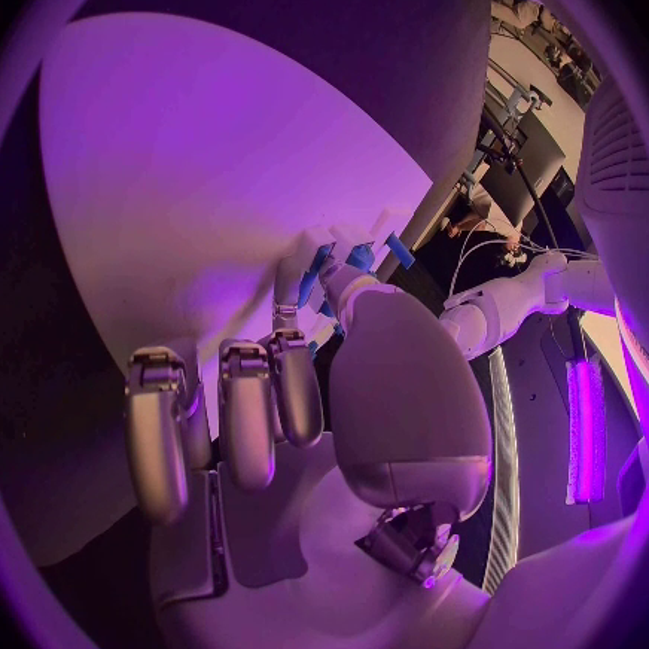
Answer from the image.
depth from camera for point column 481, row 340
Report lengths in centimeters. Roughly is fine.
Approximately 30 centimeters
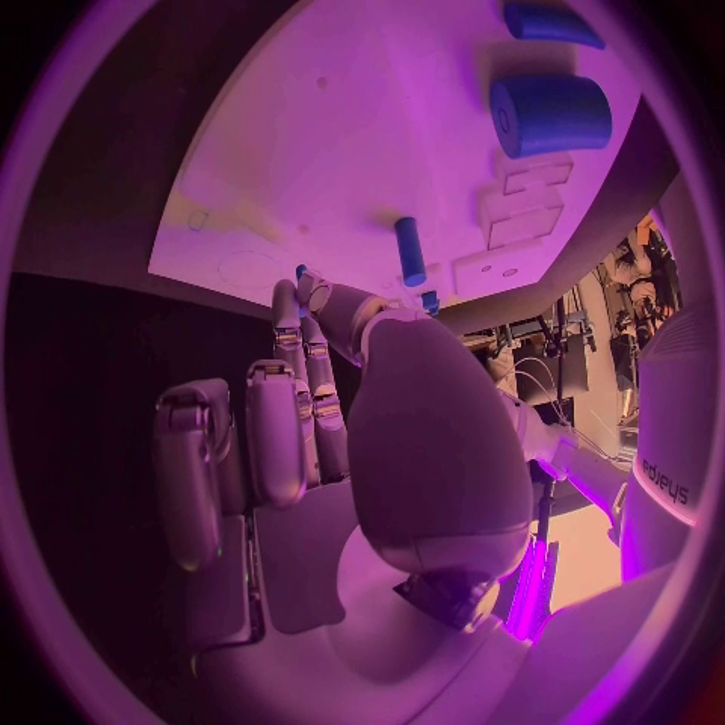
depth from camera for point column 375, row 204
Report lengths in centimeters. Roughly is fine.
Approximately 13 centimeters
